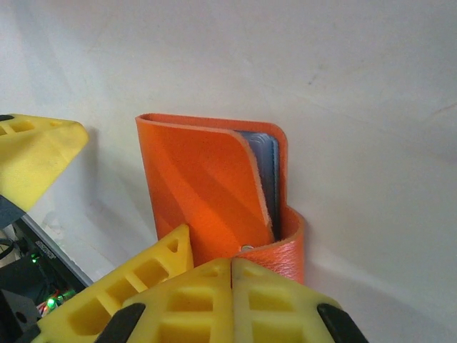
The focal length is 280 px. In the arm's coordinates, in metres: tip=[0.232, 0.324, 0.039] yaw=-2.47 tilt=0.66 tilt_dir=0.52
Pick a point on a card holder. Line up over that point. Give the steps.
Card holder: at (203, 179)
Where the gripper would land: (255, 250)
Offset right in the picture ≈ -0.023 m
Offset up in the picture ≈ 0.024 m
Picture right, in the arm's axes = (cos(yaw), sin(yaw)) = (cos(-2.47), sin(-2.47)) = (-0.783, -0.622)
Picture up, in the arm's axes = (-sin(yaw), cos(yaw)) = (0.622, -0.783)
Move = offset right * picture right + offset up * picture up = -0.023 * (-0.783, -0.622) + 0.024 * (0.622, -0.783) = (0.033, -0.004) m
New position = tip + move = (0.232, 0.324) + (0.033, -0.004) = (0.265, 0.320) m
Distance to move = sqrt(0.033^2 + (-0.004)^2) = 0.033 m
Lined up before the move (within 0.02 m)? 0.033 >= 0.02, so no
